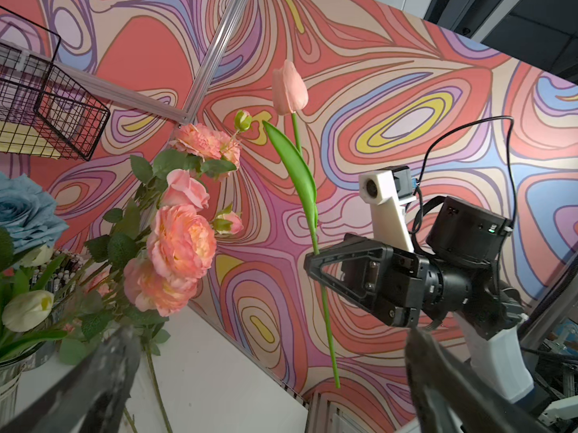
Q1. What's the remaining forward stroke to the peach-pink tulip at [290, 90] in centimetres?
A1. about 20.0 centimeters

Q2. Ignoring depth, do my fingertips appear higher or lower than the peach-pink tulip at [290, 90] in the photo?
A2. lower

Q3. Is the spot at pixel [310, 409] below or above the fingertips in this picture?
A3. below

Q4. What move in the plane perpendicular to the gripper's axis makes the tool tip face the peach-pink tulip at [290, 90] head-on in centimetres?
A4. right by 2.2 centimeters, up by 5.2 centimeters

